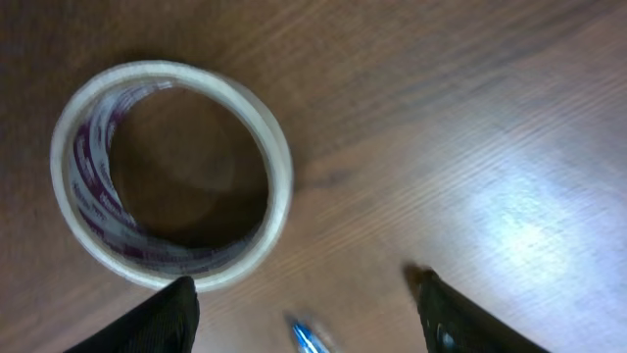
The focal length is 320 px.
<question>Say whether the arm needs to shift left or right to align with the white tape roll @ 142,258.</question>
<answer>Left.</answer>
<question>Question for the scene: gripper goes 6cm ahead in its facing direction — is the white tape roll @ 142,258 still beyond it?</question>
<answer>No.</answer>
